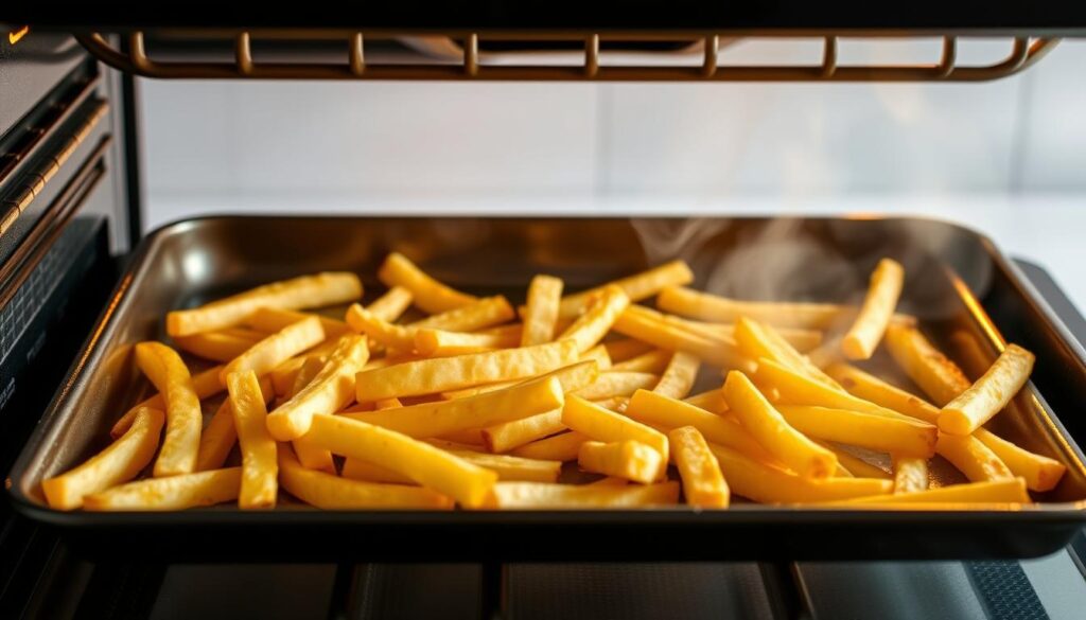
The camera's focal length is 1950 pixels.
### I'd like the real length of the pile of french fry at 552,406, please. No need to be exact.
close to 40 cm

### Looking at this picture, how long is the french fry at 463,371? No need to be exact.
I make the french fry at 463,371 about 9 cm.

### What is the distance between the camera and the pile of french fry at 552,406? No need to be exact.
That's 76 cm.

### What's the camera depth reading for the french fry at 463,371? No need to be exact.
It's 80 cm away.

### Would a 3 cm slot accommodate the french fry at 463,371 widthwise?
Yep.

